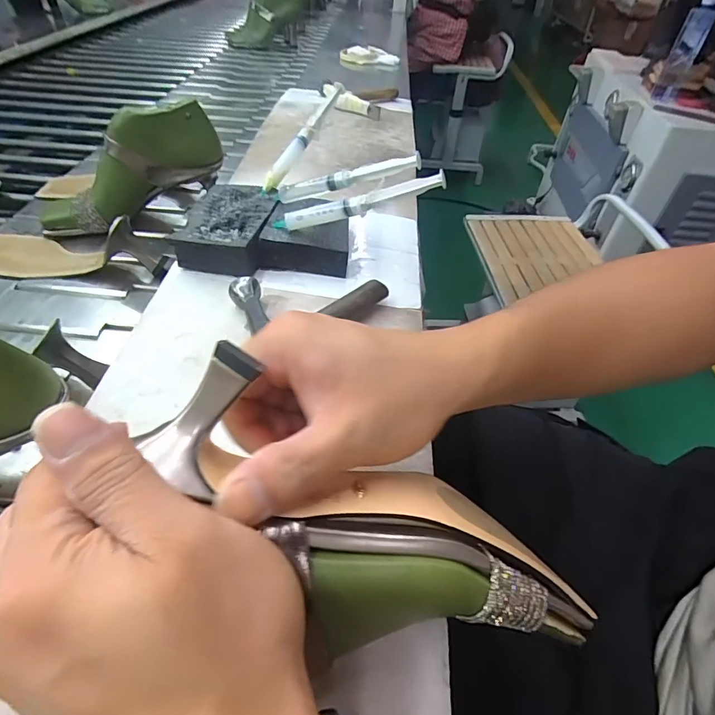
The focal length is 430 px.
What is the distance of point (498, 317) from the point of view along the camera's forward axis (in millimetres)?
237

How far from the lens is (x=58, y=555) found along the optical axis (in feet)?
0.407

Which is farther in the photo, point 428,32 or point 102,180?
point 428,32

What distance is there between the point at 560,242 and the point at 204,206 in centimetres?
89.3

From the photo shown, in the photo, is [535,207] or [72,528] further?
[535,207]

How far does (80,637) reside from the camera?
0.114 m

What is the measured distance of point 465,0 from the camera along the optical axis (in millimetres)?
1860

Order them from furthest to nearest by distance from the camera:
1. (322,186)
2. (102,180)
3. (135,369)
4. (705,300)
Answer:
(102,180), (322,186), (135,369), (705,300)

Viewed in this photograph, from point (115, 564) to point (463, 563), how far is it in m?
0.126

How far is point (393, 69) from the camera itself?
110.5 centimetres

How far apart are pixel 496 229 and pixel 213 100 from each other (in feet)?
2.395

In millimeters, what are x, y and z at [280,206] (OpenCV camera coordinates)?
(-82, -162, 459)

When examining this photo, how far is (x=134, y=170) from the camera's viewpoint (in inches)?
20.86

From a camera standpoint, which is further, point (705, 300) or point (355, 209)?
point (355, 209)

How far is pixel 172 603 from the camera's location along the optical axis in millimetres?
118

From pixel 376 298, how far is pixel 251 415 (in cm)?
21.3

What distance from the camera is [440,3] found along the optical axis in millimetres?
1943

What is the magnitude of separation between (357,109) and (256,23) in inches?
32.29

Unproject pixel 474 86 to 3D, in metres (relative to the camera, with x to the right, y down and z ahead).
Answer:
(0.568, -1.318, 2.080)

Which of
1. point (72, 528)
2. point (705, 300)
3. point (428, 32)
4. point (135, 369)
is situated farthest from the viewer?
point (428, 32)

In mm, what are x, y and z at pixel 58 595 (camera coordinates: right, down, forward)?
(-81, 65, 117)

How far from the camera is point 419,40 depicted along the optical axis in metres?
1.921

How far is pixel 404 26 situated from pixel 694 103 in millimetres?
1216
